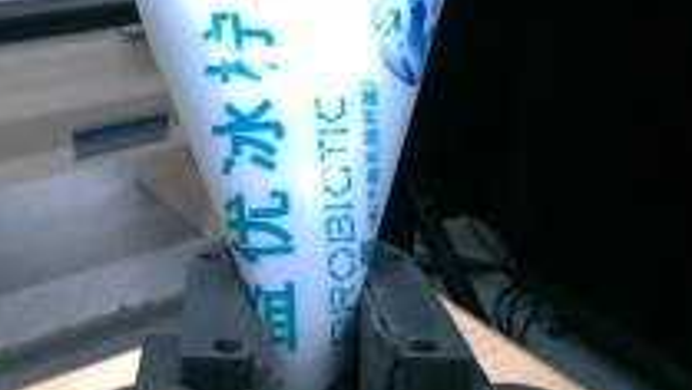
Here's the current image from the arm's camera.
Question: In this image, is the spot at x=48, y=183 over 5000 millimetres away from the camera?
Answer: Nope.

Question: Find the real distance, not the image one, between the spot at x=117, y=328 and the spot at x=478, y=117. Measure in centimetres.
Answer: 91.3 centimetres.

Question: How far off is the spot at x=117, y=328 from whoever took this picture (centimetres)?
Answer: 150.1 centimetres.

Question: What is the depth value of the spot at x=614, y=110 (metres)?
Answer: 1.348 metres.

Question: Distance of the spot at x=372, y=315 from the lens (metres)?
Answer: 0.086 metres.

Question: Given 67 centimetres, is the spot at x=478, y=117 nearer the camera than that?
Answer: Nope.

